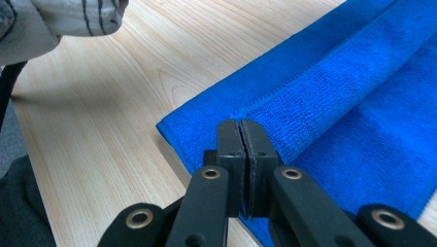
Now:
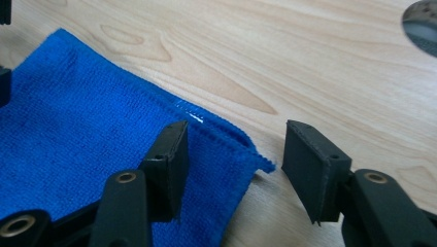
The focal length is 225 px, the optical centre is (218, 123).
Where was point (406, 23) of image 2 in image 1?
out of view
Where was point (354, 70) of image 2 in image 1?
out of view
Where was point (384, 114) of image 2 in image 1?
out of view
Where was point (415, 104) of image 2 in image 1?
out of view
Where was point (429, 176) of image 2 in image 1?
out of view
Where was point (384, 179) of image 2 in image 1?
on the gripper
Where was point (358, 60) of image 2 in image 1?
out of view
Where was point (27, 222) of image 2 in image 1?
on the gripper
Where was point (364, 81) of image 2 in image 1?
out of view
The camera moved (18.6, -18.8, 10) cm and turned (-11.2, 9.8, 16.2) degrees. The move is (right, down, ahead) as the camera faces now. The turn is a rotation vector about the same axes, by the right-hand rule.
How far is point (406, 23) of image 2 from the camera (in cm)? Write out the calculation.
Same point in image 1: out of view, so can't triangulate
Estimated depth ≈ 13.9 cm
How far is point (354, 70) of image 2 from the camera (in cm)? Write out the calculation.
Same point in image 1: out of view, so can't triangulate
Estimated depth ≈ 12.9 cm
